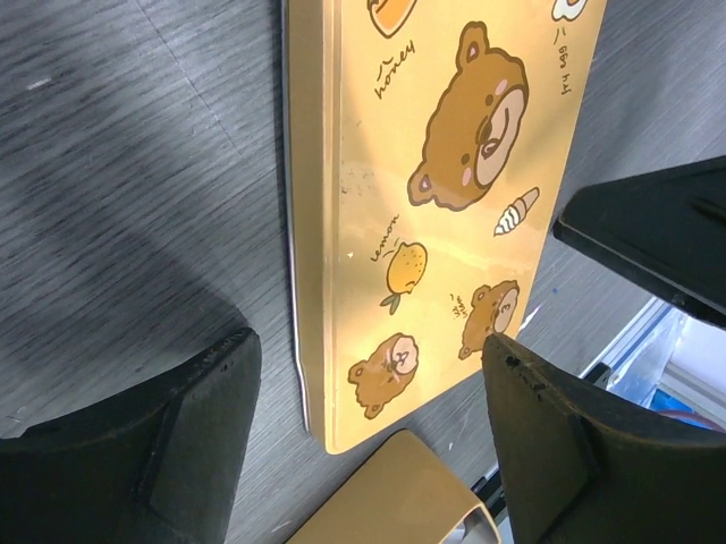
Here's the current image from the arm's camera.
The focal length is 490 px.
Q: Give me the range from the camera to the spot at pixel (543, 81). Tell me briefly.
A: 16 centimetres, roughly.
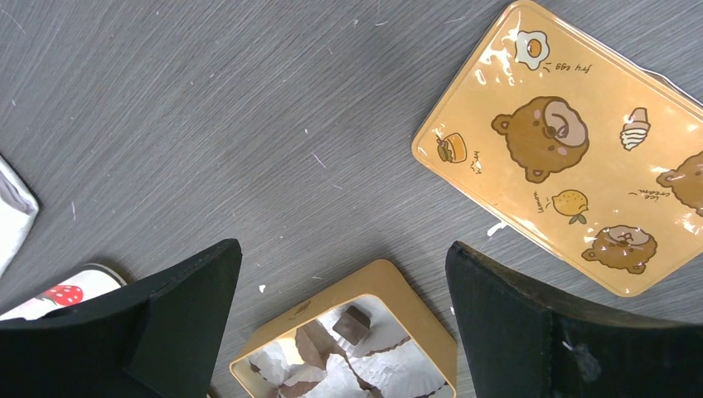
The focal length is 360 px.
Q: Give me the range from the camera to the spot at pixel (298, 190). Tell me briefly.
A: 31 centimetres, roughly.
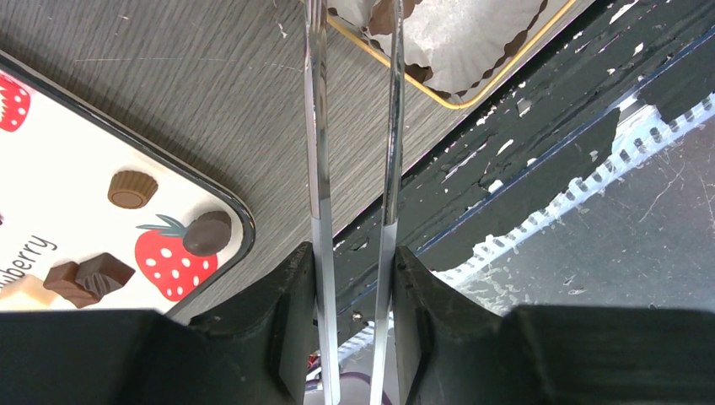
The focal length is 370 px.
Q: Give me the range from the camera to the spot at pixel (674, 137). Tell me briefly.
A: 25 centimetres, roughly.
